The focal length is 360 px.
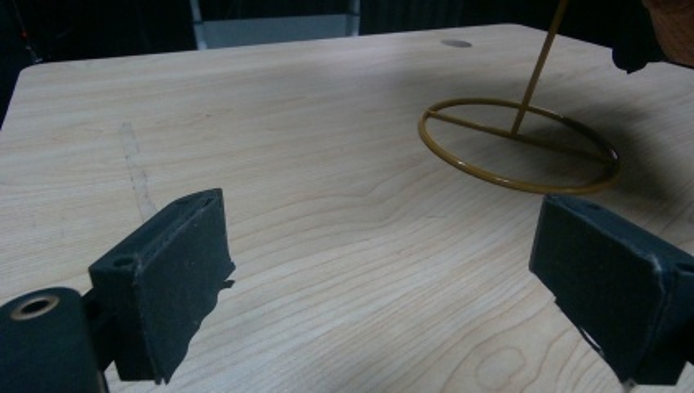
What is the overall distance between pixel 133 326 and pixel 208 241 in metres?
0.025

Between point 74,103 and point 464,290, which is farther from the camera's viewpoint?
point 74,103

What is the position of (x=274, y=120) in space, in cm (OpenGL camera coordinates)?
(-6.4, 6.7, -31.0)

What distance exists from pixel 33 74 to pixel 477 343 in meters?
0.480

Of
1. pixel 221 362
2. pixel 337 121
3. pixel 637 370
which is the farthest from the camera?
pixel 337 121

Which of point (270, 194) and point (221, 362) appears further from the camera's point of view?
point (270, 194)

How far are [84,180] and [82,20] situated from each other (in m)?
1.522

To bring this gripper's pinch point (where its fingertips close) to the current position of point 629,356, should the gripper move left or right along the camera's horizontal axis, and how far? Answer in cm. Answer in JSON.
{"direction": "right", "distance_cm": 4.4}

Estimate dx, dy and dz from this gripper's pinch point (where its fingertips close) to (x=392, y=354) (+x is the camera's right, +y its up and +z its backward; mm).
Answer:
(8, -56, -29)

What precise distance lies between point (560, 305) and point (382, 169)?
0.178 m

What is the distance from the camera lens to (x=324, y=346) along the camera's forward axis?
14.4cm

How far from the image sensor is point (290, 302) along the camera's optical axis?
6.32 inches

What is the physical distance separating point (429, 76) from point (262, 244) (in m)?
0.328

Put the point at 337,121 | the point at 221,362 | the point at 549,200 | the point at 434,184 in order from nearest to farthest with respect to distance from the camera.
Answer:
1. the point at 549,200
2. the point at 221,362
3. the point at 434,184
4. the point at 337,121

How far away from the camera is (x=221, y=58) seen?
0.446 meters

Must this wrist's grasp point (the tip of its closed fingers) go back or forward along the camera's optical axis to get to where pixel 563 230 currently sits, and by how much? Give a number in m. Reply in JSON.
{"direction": "back", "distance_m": 0.030}

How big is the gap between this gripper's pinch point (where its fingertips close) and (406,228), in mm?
94

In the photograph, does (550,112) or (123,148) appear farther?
(550,112)

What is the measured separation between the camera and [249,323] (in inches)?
5.95

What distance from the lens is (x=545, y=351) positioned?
14.6cm

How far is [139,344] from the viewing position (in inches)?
2.51

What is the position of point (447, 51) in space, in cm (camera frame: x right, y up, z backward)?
(14.9, 21.5, -52.5)

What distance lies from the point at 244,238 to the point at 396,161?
12.7 centimetres

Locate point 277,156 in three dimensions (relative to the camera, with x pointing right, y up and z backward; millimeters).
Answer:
(-51, 30, -262)

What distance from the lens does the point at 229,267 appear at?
0.095 meters

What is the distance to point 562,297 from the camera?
85 millimetres

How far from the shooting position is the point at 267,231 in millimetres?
197
